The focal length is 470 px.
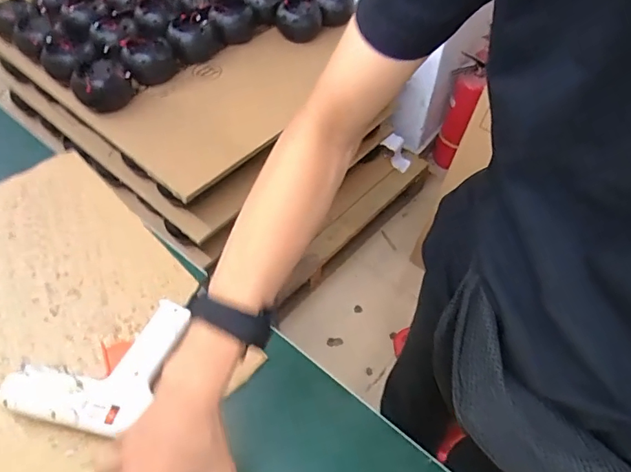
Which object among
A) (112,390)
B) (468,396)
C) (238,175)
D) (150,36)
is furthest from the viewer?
(150,36)

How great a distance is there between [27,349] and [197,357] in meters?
0.34

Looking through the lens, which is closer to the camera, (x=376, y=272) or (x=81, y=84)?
(x=81, y=84)

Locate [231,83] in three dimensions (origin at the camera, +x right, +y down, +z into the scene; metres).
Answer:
(-0.218, -0.398, 1.219)

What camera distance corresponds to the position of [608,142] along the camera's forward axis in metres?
0.24

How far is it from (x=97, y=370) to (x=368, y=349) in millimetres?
931

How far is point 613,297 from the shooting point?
0.989 feet

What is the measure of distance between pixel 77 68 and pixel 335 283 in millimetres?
916

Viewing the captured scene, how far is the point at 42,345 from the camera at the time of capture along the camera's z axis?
596mm

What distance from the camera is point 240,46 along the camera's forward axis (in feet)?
4.25

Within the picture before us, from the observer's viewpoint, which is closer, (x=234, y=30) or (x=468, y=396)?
(x=468, y=396)

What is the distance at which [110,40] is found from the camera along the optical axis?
46.06 inches

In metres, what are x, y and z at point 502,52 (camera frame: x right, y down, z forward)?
(0.100, -0.099, 0.251)

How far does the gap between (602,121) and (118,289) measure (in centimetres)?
59.3

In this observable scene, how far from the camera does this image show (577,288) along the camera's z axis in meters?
0.31

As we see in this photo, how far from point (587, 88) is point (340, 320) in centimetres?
125.8

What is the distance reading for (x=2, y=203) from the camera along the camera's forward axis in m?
0.70

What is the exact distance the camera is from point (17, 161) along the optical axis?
79.3cm

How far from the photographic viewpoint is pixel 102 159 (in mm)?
1123

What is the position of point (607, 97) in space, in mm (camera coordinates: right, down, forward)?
(143, -68, 228)

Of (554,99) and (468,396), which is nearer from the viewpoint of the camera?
(554,99)

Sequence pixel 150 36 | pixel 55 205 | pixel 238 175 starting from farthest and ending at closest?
pixel 150 36
pixel 238 175
pixel 55 205

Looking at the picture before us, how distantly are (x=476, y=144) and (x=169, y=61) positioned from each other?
2.590 ft
